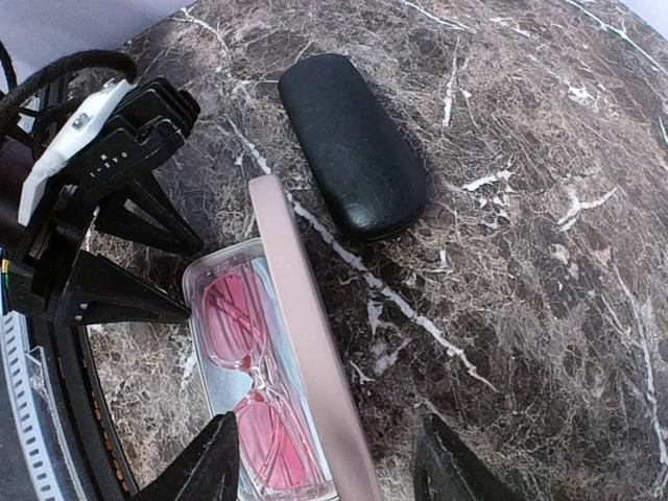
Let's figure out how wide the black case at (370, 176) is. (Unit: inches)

2.3 inches.

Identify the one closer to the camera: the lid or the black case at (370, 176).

The lid.

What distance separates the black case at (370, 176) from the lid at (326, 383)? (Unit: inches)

4.7 inches.

